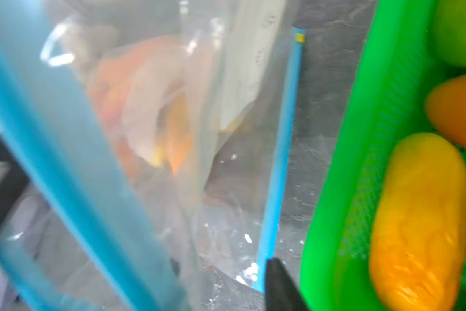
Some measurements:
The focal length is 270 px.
In a sideways sweep starting at the far left edge of the camera view, does the gripper line up with the yellow mango seen at 422,212 before or after its current spot?
After
Suppose the yellow mango seen at 422,212 moved straight down the image without any sideways drift. Would it end up in the left half of the frame?
No
Cropping away the half of the image with the part of the green perforated basket seen at 396,38, which half would be kept, right or left?
Left
